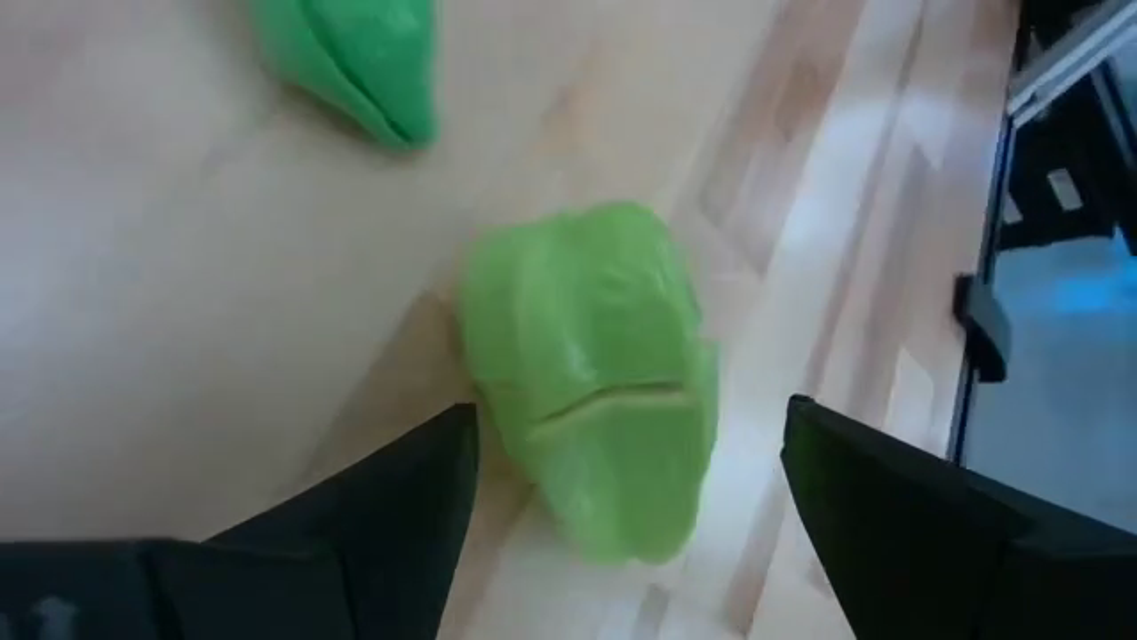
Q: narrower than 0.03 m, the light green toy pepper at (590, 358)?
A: no
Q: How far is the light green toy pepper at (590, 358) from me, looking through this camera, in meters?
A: 0.098 m
